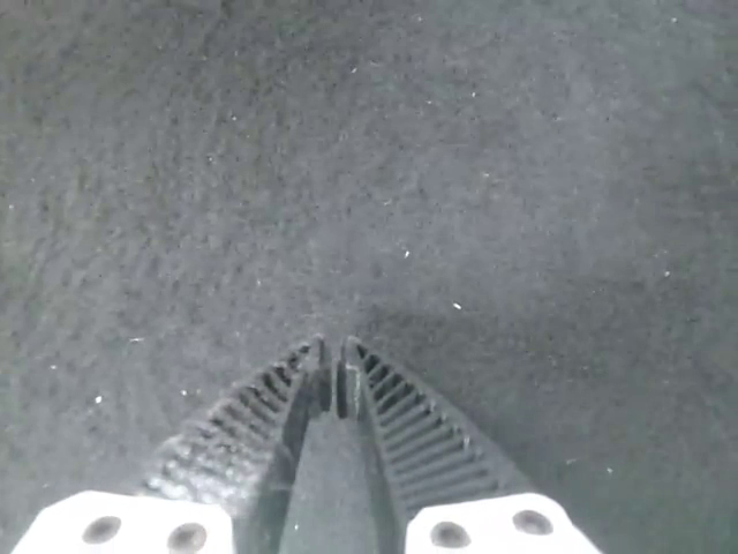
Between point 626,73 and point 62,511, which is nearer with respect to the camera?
point 62,511

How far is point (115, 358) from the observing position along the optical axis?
14.6 cm

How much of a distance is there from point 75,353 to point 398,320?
91mm

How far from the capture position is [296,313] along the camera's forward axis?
140mm

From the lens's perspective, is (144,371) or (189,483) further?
(144,371)

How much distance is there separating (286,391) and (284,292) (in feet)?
0.13

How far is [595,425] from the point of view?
129 mm

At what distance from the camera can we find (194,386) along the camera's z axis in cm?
14.2

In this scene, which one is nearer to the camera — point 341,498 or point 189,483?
point 189,483

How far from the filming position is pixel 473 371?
0.13 meters

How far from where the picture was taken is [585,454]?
12.8 cm

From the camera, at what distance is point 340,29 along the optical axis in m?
0.14

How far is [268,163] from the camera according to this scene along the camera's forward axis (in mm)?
145

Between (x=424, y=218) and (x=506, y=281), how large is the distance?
2.7 cm

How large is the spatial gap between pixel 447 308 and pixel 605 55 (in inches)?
3.03

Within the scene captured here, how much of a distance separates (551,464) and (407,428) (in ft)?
0.17

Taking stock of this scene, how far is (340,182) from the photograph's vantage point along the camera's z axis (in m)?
0.14

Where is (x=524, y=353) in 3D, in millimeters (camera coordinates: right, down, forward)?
(41, 21, 132)

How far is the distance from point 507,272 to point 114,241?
0.11 m

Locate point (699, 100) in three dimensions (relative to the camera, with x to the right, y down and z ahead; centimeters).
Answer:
(8.5, -4.2, 13.2)

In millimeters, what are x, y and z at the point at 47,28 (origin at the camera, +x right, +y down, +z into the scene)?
(-94, -72, 157)
